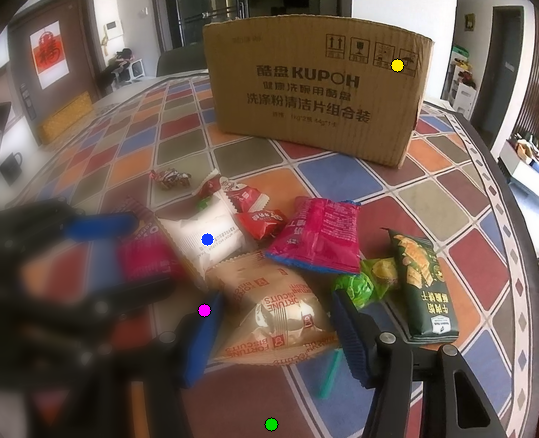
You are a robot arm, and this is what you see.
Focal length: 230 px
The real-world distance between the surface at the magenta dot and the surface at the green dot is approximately 0.074 metres.
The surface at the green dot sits 0.084 metres from the camera.
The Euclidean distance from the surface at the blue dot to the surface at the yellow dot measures 0.202 metres.
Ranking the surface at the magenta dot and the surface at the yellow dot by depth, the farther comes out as the surface at the yellow dot.
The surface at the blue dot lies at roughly 0.126 metres from the camera.
